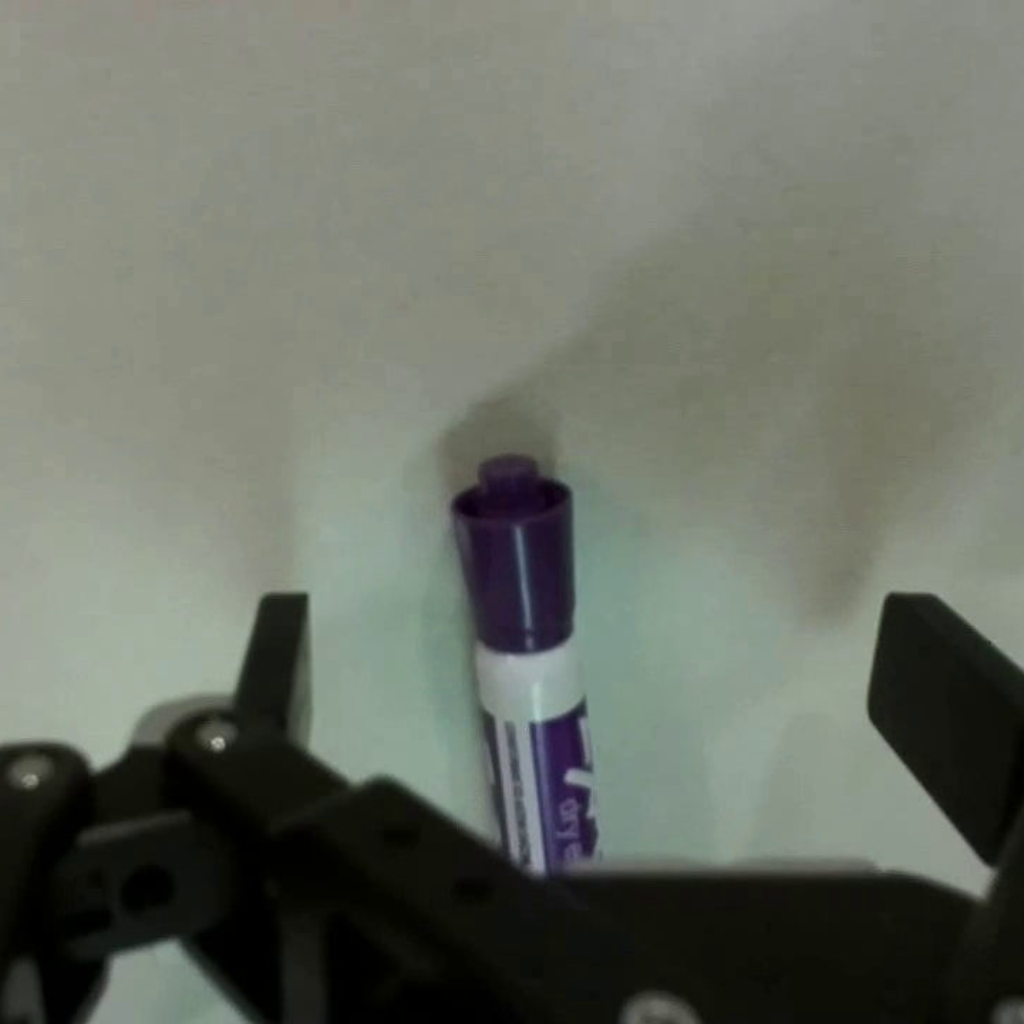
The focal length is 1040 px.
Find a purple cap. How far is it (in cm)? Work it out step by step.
Pixel: (514, 514)
Edge pixels: (509, 455), (515, 651)
Apparent size = sqrt((515 - 509)**2 + (651 - 455)**2) = 196 px
Real size ~ 3.0 cm
Depth = focal length * real size / apparent size = 1040 * 3.0 / 196 = 15.9 cm
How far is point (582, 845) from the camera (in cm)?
17.0
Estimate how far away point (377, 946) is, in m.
0.085
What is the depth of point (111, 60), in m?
0.145
